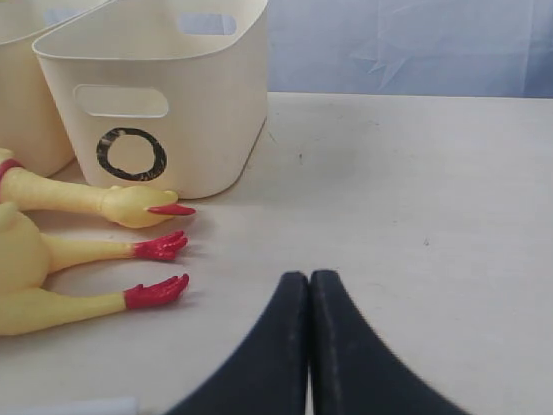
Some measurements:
To slip past the chicken at (25,255) without contact, should the gripper travel along the left or right part of the frame?
A: right B: left
=> A
If a scanner read this picture from top to bottom, which of the white tube at (94,411) or the chicken at (25,255) would get scanned first?
A: the chicken B: the white tube
=> A
If arms enter from the left and right edges of the photo and the nearer arm always does the grasp, should the left arm take the white tube at (94,411)?
A: yes B: no
=> A
